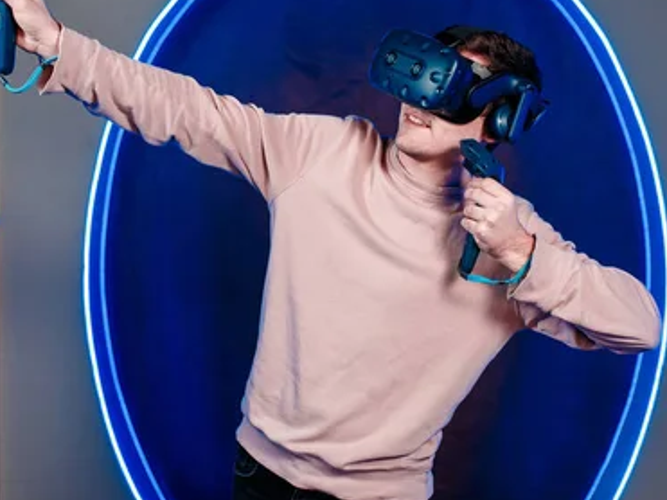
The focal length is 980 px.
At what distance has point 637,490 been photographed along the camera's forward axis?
7.92 ft

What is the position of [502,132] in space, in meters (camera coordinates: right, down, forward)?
(0.26, -0.18, 1.52)

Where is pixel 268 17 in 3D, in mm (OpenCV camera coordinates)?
(-156, -560, 2351)

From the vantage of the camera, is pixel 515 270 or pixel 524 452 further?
pixel 524 452

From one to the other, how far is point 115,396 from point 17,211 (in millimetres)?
504

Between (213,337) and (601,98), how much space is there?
1.11 m

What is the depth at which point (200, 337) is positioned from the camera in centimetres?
243

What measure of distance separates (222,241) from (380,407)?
0.96 meters

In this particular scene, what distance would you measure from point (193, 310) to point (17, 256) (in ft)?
1.44

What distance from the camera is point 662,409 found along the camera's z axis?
2407 mm

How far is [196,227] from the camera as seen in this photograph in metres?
2.41

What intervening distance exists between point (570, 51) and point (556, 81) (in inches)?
3.1

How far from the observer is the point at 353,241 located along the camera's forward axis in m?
1.55

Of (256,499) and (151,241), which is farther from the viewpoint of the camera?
(151,241)

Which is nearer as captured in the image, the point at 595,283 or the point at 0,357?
the point at 595,283

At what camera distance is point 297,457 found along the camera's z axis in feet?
5.16

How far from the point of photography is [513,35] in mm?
2338

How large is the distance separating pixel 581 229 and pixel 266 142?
1.06 m

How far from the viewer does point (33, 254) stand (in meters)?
2.37

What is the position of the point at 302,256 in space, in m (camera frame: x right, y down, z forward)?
(-0.05, 0.01, 1.56)

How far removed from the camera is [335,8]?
235 cm
